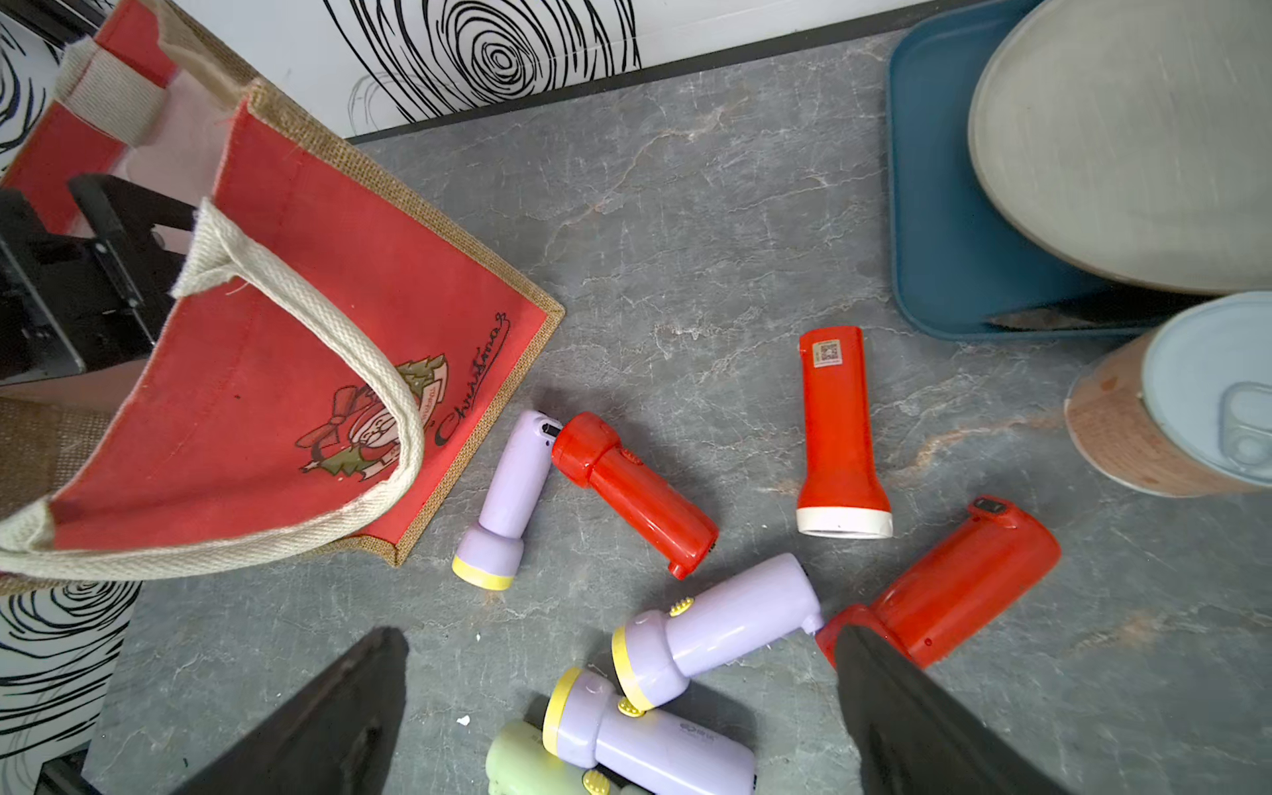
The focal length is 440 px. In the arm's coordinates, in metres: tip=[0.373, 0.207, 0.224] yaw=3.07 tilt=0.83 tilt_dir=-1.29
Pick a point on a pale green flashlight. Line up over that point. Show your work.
Pale green flashlight: at (529, 768)
Where the gripper would land: (734, 585)
Gap right in the image: about -0.131 m
Gap up in the image: about -0.104 m
Image right, in the arm's axes = (cos(yaw), sin(yaw)) = (cos(3.07), sin(3.07)) = (-0.997, 0.072)
Image up, in the arm's axes = (-sin(yaw), cos(yaw)) = (-0.072, -0.997)
Move = gap right * image right + gap up * image up = -0.131 * (-0.997, 0.072) + (-0.104) * (-0.072, -0.997) = (0.138, 0.094) m
New position = tip + move = (0.373, 0.207) + (0.138, 0.094) = (0.511, 0.301) m
Length of the move = sqrt(0.138^2 + 0.094^2) = 0.167 m
Lined up before the move (within 0.02 m)? 0.167 >= 0.02, so no
